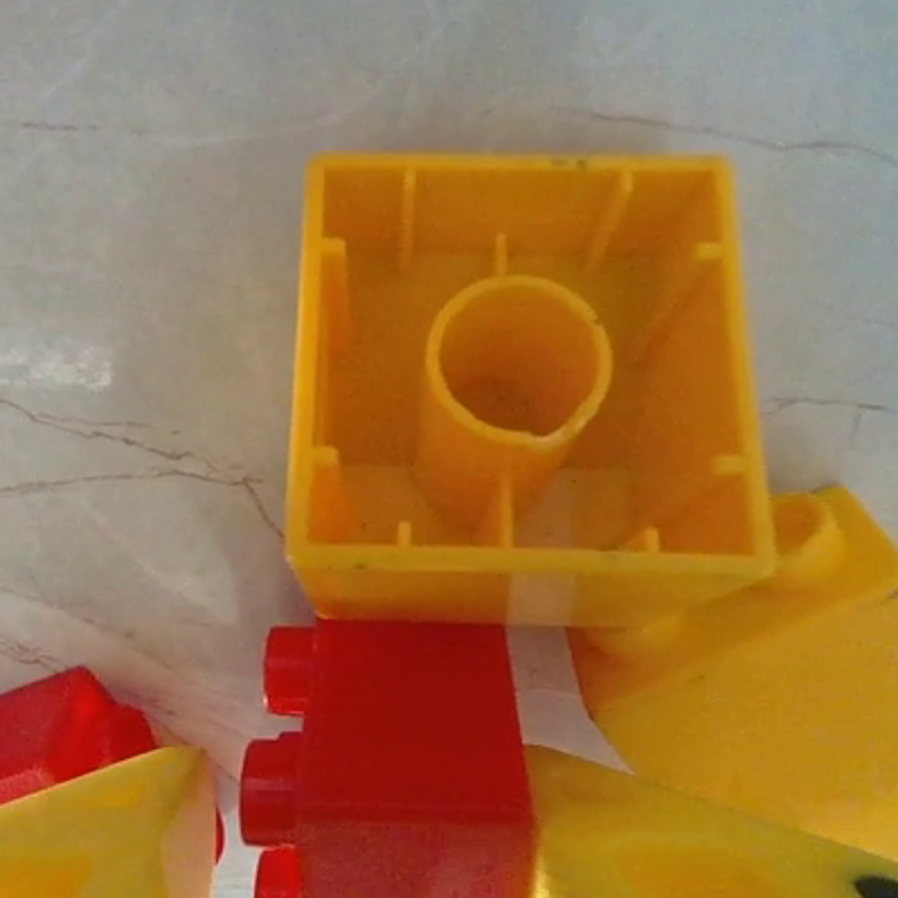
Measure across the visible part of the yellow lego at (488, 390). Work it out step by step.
Physical size ≈ 3.1 cm
Edges: (296, 389), (753, 393)
Size in the image = √((753 − 296)² + (393 − 389)²) = 457 px
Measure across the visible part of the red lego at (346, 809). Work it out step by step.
Physical size ≈ 2.5 cm
Edges: (241, 809), (530, 809)
Size in the image = 530 − 241 = 289 px
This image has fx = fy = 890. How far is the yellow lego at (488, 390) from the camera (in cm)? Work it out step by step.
Distance from the camera = focal length × physical size / size in the image = 890 × 3.1 / 457 = 6.0 cm
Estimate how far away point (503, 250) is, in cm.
7.2
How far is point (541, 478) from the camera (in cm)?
6.9
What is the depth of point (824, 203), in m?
0.074
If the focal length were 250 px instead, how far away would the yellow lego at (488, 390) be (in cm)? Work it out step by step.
Distance from the camera = focal length × physical size / size in the image = 250 × 3.1 / 457 = 1.7 cm
